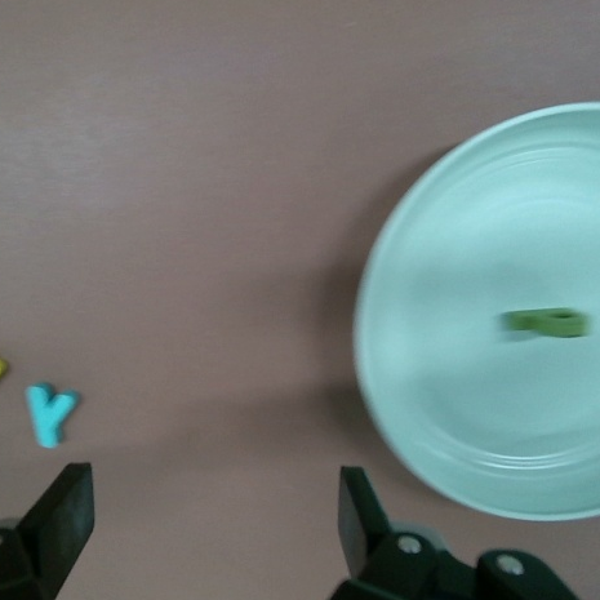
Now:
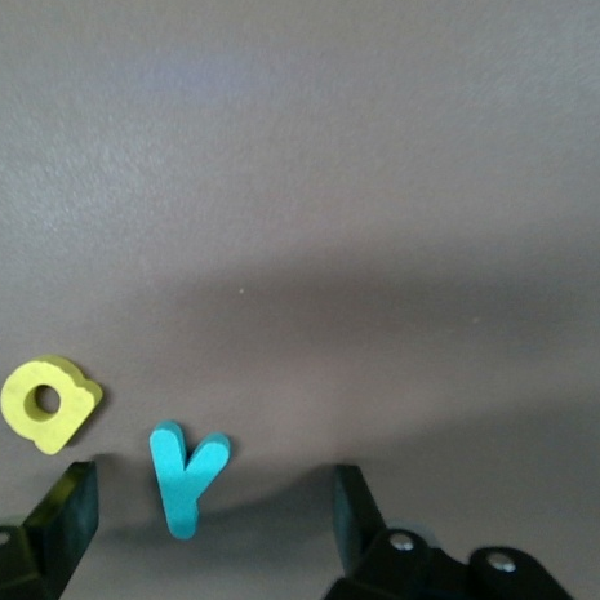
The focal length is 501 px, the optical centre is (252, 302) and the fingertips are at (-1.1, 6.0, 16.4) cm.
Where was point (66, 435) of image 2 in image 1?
out of view
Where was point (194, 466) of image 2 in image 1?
[52, 407]
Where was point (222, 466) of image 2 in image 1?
[71, 408]
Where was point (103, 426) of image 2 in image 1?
[6, 384]
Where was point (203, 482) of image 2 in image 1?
[57, 416]
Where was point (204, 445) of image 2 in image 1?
[58, 396]
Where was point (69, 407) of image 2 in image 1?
out of view
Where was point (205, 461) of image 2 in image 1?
[58, 405]
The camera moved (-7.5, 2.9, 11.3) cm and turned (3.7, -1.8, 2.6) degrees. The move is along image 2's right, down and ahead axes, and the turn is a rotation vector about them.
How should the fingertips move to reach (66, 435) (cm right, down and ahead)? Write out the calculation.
In image 1: out of view, so can't triangulate
Estimated depth ≈ 14.7 cm
Right of the camera = (x - centre x) × depth / focal length = (66 - 252) × 14.7 / 501 = -5.5 cm
Down from the camera = (y - centre y) × depth / focal length = (435 - 302) × 14.7 / 501 = 3.9 cm
Offset = (right, down, depth) - fingertips = (-5.5, 3.9, 14.7) - (-1.1, 6.0, 16.4) = (-4.4, -2.1, -1.7) cm
If I closed now, would that point be between the fingertips? no
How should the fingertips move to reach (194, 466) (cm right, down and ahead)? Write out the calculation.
In image 1: (52, 407)
Lens distortion: small
With the camera's turn undone = (52, 407) rotated by (-3.7, 1.8, -2.6) degrees = (73, 449)
Parallax in x = 73 - 194 = -121 px
Pixels from centre = 73 - 252 = -179 px
Depth = (focal length × move right - pixels from centre × move ahead) / parallax = (501 × (-7.5) - (-179) × 11.3) / (-121) = (-3757.5 - (-2022.7)) / (-121) = -1734.8 / (-121) = 14.3 cm
Right of the camera = (x - centre x) × depth / focal length = (194 - 252) × 14.3 / 501 = -1.7 cm
Down from the camera = (y - centre y) × depth / focal length = (466 - 302) × 14.3 / 501 = 4.7 cm
Offset = (right, down, depth) - fingertips = (-1.7, 4.7, 14.3) - (-1.1, 6.0, 16.4) = (-0.6, -1.3, -2.1) cm
If I closed now, would that point be between the fingertips? maybe
